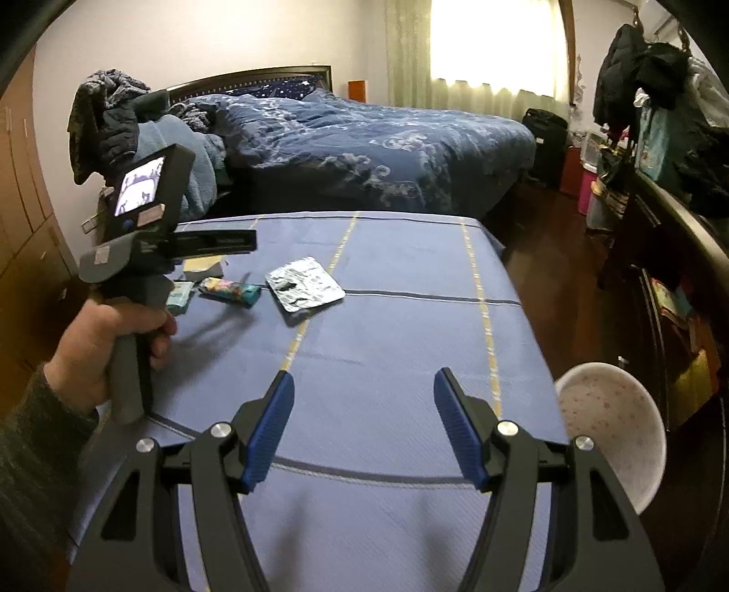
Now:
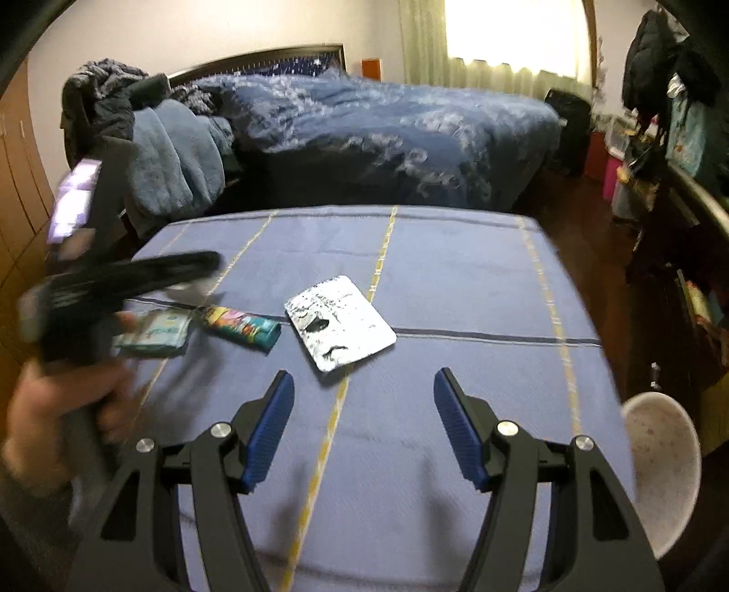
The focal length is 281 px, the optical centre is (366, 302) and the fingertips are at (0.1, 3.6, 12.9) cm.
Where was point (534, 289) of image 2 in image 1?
[465, 267]
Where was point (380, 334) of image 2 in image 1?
[333, 292]
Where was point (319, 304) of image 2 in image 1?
[290, 275]
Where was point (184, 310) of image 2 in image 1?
[186, 282]
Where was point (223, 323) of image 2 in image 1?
[218, 287]
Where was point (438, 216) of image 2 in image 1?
[391, 217]
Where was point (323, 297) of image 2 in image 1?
[294, 270]
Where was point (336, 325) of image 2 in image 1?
[302, 286]
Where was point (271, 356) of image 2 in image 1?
[252, 309]
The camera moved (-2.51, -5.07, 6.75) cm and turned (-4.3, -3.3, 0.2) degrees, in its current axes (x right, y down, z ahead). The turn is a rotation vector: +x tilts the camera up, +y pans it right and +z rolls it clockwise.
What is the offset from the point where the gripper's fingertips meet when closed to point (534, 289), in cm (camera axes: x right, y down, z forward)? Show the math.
Same point in image 1: (465, 267)
Lens distortion: too large to triangulate
Estimated depth: about 21.8 cm
Right of the camera: about 15.1 cm
Down from the camera: about -1.1 cm
Offset = (right, down, depth) - fingertips = (15.1, -1.1, 21.8) - (0.1, 3.6, 12.9) = (15.0, -4.7, 8.9) cm
Is that point where the fingertips would close? no
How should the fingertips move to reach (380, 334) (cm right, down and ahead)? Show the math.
Same point in image 1: (333, 292)
Lens distortion: small
Corrected for the turn = (333, 292) rotated by (4.3, 3.3, -0.2) degrees = (349, 271)
Shift in y = 271 - 334 = -63 px
Pixels from centre = 271 - 302 = -31 px
Depth = (focal length * move down - pixels from centre * move ahead) / shift = (281 * (-5.07) - (-31) * 6.75) / (-63) = (-1424.67 - (-209.25)) / (-63) = -1215.42 / (-63) = 19.3 cm
Right of the camera = (x - centre x) * depth / focal length = (380 - 366) * 19.3 / 281 = 1.0 cm
Down from the camera = (y - centre y) * depth / focal length = (334 - 302) * 19.3 / 281 = 2.2 cm
Offset = (right, down, depth) - fingertips = (1.0, 2.2, 19.3) - (0.1, 3.6, 12.9) = (0.9, -1.4, 6.4) cm
Is that point where the fingertips would close? no
